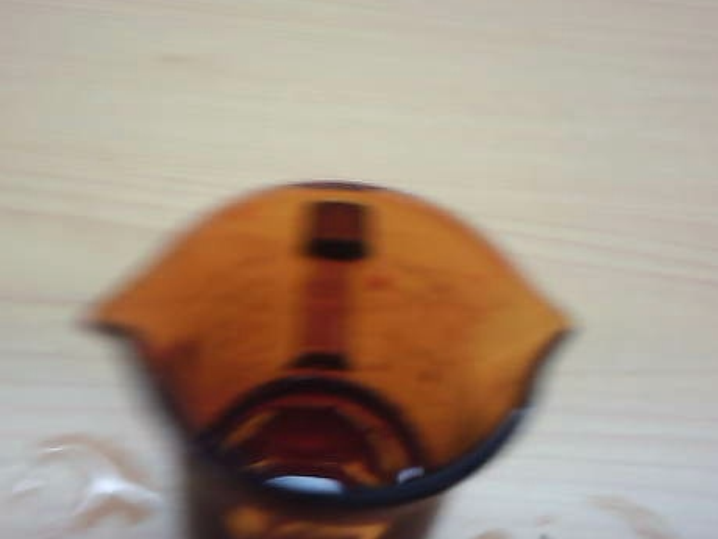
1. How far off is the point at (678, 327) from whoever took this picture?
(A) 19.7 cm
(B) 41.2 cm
A
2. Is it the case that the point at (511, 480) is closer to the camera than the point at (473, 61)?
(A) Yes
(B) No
A
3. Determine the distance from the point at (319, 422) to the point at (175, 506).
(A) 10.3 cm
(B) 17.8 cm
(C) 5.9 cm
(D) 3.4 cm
D
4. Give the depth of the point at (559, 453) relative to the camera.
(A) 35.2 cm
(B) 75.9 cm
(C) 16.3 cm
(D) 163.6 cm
C
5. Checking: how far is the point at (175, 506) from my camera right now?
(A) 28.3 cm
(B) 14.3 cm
B
